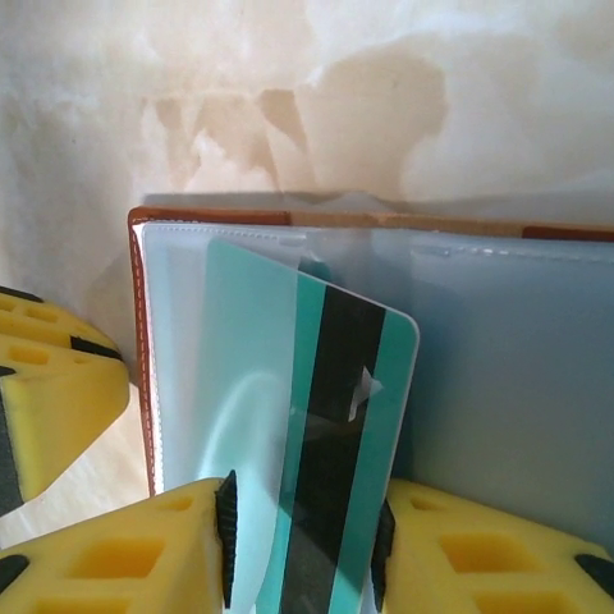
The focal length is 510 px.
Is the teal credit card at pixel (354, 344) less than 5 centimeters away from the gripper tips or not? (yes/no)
Yes
